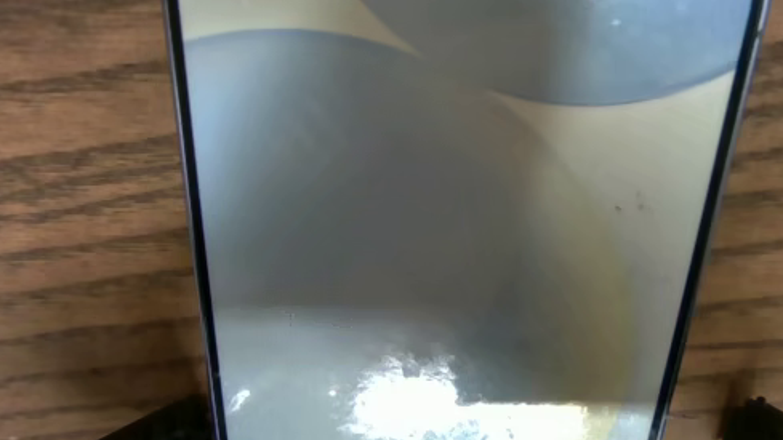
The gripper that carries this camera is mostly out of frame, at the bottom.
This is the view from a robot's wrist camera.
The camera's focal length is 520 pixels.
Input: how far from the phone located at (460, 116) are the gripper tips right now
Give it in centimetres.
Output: It's 5.7 centimetres.
